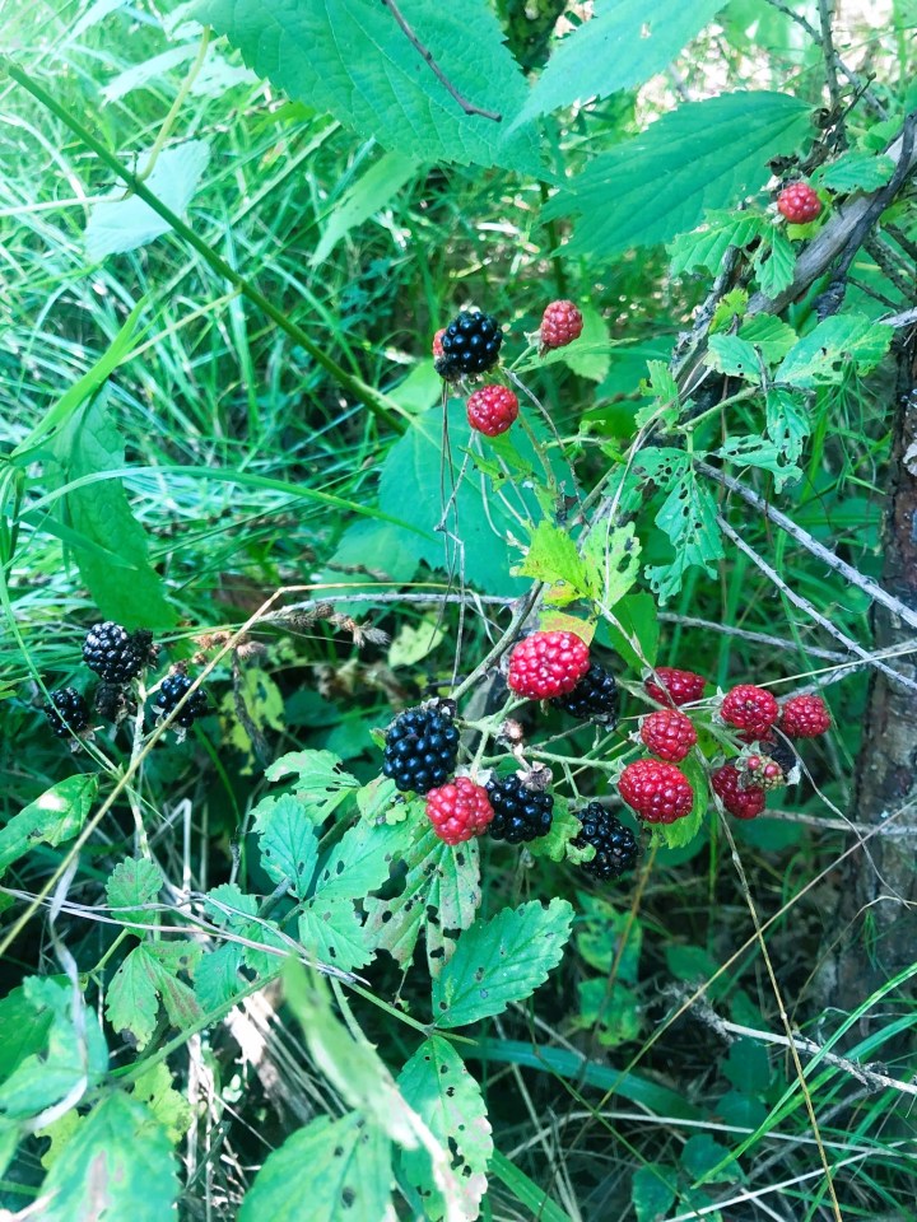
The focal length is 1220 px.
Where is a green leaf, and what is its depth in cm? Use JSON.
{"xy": [678, 171], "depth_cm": 30.1}
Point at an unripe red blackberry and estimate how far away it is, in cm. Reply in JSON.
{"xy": [548, 665], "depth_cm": 22.5}
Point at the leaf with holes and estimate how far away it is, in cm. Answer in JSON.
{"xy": [501, 961], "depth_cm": 23.4}
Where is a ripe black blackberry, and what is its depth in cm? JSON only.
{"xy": [422, 749], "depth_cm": 22.4}
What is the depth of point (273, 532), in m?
0.378
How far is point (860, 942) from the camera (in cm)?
29.4
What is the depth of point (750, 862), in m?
0.354
